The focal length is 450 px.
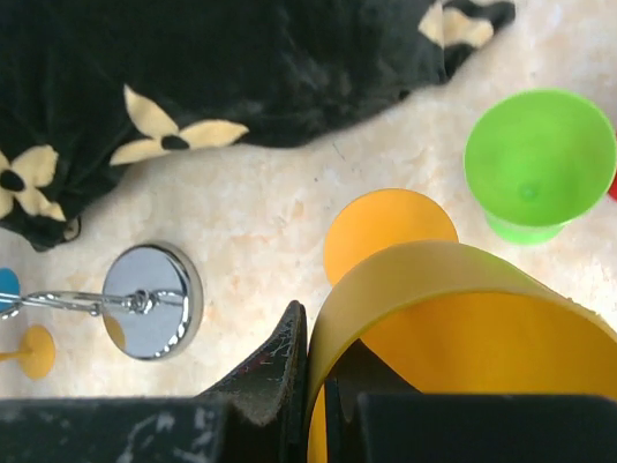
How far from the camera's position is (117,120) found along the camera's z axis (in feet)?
1.462

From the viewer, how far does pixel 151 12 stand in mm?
376

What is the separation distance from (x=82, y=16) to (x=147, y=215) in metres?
0.254

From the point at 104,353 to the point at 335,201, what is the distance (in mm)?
371

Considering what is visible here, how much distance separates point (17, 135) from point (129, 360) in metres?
0.290

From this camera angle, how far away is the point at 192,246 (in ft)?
1.829

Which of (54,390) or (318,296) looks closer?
(318,296)

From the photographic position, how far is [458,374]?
15.4 cm

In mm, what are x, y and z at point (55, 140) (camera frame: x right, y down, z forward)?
(-260, -93, 480)

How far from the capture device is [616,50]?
389 mm

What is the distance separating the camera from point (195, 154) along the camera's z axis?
0.570 metres

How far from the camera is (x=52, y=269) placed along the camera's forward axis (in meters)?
0.655

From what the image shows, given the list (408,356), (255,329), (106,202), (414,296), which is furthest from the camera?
(106,202)

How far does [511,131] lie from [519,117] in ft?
0.050

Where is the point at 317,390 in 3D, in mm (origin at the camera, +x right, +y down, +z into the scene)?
(2, 30, 84)

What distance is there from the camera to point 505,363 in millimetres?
144

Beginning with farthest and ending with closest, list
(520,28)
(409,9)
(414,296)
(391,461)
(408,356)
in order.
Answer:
(520,28) > (409,9) > (408,356) > (414,296) > (391,461)

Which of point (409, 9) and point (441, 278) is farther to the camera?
point (409, 9)

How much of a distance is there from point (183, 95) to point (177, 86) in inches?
0.43

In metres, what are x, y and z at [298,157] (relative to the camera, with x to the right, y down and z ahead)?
(-0.011, -0.082, 0.510)

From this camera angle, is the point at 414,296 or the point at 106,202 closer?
the point at 414,296

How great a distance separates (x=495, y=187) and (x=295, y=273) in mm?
241

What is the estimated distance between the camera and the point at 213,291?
537 mm
